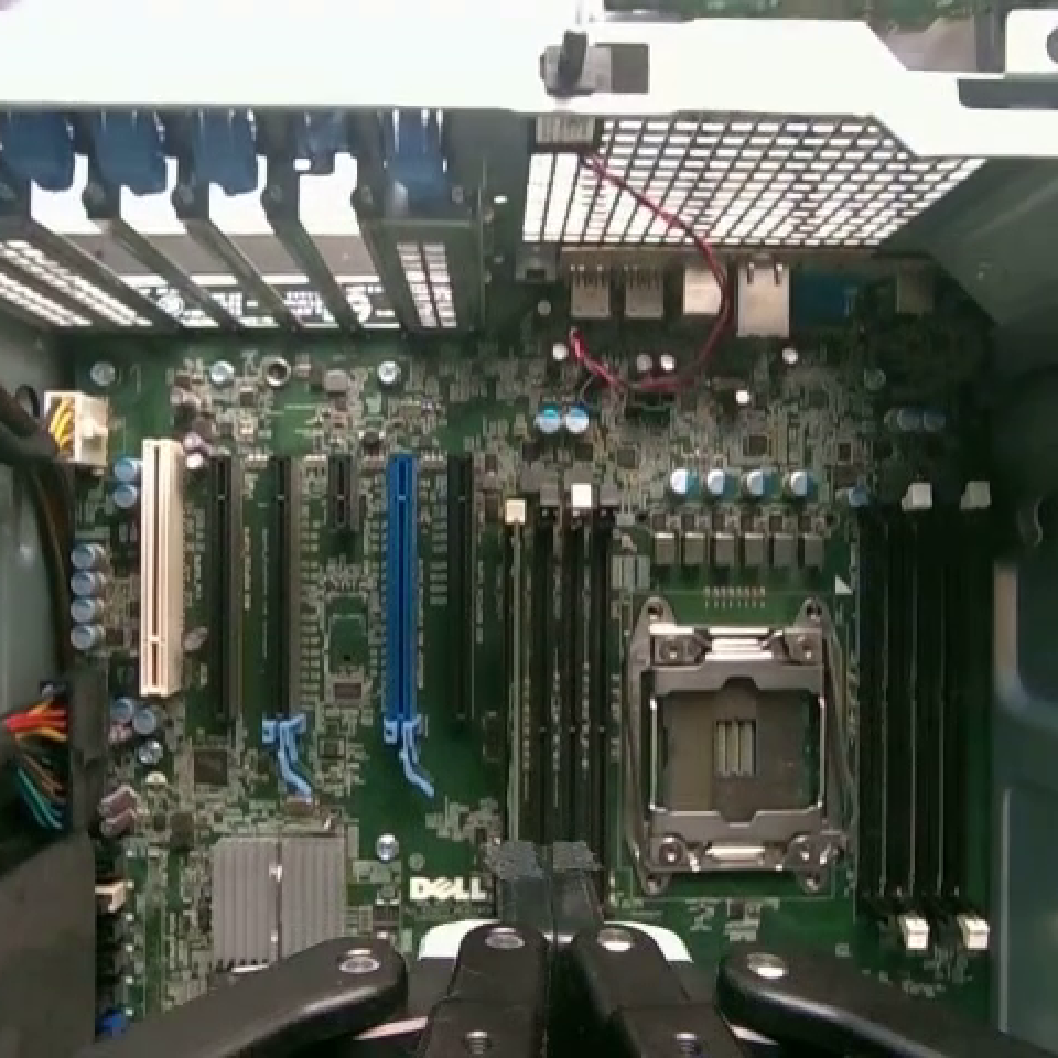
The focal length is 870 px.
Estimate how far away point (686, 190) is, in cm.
22.7
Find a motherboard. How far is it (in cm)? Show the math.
Position in the image: (428, 605)
Opposite edges: (96, 655), (975, 648)
Apparent size = √((975 - 96)² + (655 - 648)²) = 879 px
Real size ≈ 30.9 cm
Distance = focal length × real size / apparent size = 870 × 30.9 / 879 = 30.6 cm
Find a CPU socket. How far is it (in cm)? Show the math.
Position in the image: (728, 743)
Opposite edges: (731, 626), (735, 868)
Apparent size = √((735 - 731)² + (868 - 626)²) = 242 px
Real size ≈ 8.4 cm
Distance = focal length × real size / apparent size = 870 × 8.4 / 242 = 30.2 cm
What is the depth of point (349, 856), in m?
0.30
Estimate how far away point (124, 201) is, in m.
0.20
